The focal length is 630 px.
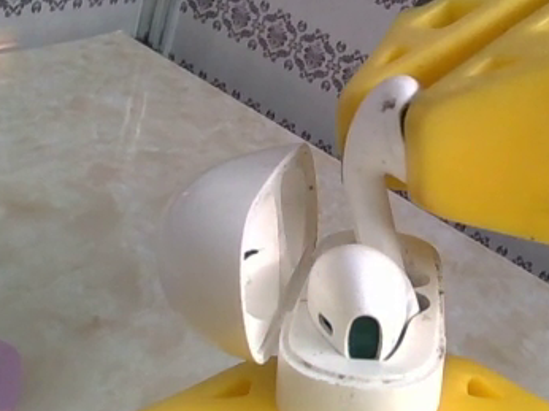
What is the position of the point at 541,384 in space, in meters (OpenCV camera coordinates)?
(0.233, 0.157, 0.528)

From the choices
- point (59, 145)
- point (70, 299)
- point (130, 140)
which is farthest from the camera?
point (130, 140)

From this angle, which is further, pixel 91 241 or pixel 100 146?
pixel 100 146

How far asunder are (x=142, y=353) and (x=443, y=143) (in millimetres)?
394

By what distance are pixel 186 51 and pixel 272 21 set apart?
15.2cm

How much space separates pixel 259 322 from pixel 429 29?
0.060m

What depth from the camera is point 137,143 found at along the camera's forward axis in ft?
2.126

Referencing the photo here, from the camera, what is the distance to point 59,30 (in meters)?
0.779

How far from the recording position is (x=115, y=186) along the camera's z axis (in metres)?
0.581

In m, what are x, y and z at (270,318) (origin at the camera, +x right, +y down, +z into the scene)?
(0.000, 0.014, 0.078)

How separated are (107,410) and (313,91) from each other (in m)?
0.525

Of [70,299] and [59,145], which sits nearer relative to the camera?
[70,299]

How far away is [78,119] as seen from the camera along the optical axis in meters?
0.651

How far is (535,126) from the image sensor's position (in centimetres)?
7.3

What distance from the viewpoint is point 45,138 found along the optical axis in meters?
0.606

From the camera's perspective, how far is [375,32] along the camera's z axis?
0.746 meters

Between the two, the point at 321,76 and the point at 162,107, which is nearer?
the point at 162,107

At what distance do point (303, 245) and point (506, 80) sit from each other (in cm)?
3.8

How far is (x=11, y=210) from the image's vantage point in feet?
1.699

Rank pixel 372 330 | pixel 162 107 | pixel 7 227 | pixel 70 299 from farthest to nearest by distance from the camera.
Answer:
pixel 162 107, pixel 7 227, pixel 70 299, pixel 372 330

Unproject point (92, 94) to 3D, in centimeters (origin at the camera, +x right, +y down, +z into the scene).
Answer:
(-19.5, -12.2, 69.9)

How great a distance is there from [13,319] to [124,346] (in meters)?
0.073

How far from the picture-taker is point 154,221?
1.828 ft
